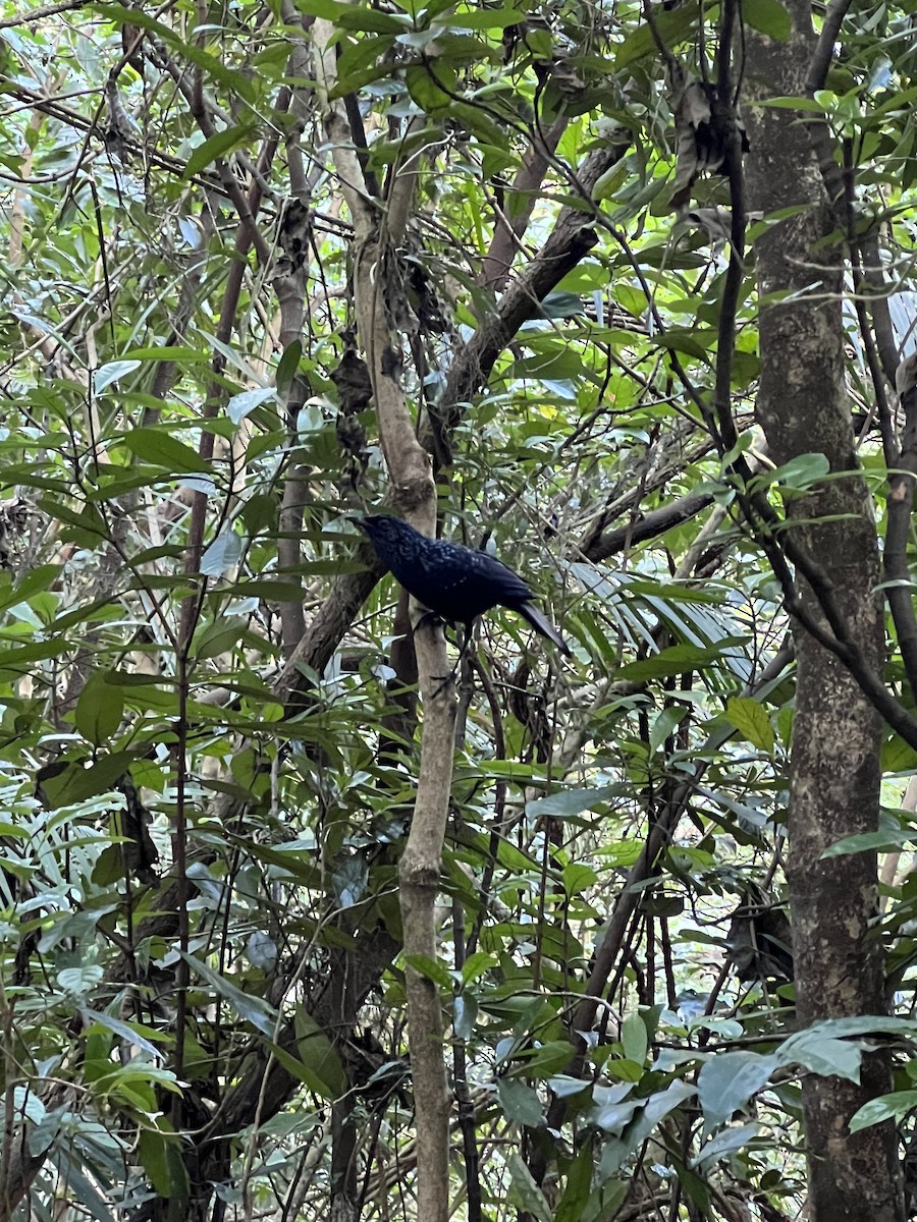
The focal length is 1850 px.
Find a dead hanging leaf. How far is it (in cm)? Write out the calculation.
Location: (697, 133)
Opposite edges: (686, 208), (696, 79)
Size in pixels = √((696 − 686)² + (208 − 79)²) = 129 px
Real size ≈ 13.7 cm
Depth = focal length × real size ÷ size in pixels = 1850 × 13.7 ÷ 129 = 196.5 cm
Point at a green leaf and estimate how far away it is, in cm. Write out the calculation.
Location: (672, 662)
Opposite edges: (617, 676), (733, 643)
Size in pixels = √((733 − 617)² + (676 − 643)²) = 121 px
Real size ≈ 16.9 cm
Depth = focal length × real size ÷ size in pixels = 1850 × 16.9 ÷ 121 = 258.4 cm
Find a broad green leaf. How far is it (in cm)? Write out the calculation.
Location: (164, 451)
Opposite edges: (124, 435), (209, 469)
Size in pixels = √((209 − 124)² + (469 − 435)²) = 92 px
Real size ≈ 12.0 cm
Depth = focal length × real size ÷ size in pixels = 1850 × 12.0 ÷ 92 = 241.3 cm
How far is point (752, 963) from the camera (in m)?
2.78
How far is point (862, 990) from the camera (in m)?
2.35
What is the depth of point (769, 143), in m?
2.58
